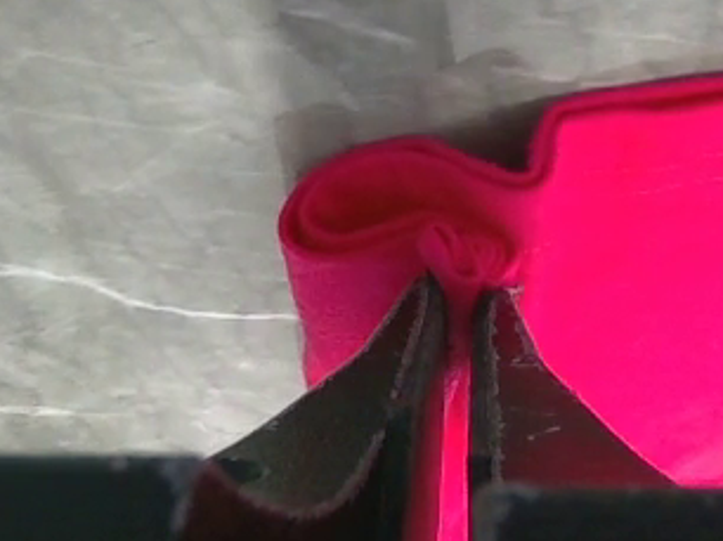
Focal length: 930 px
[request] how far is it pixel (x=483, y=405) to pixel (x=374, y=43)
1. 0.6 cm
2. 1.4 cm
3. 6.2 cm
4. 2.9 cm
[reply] 3
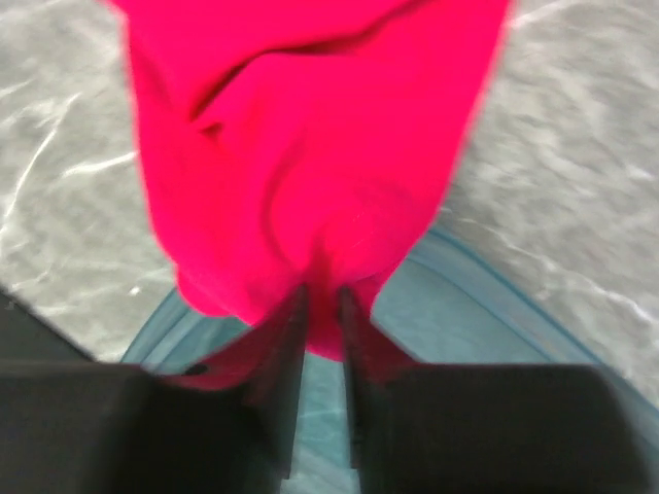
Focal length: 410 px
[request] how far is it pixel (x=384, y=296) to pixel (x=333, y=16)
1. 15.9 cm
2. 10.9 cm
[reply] 1
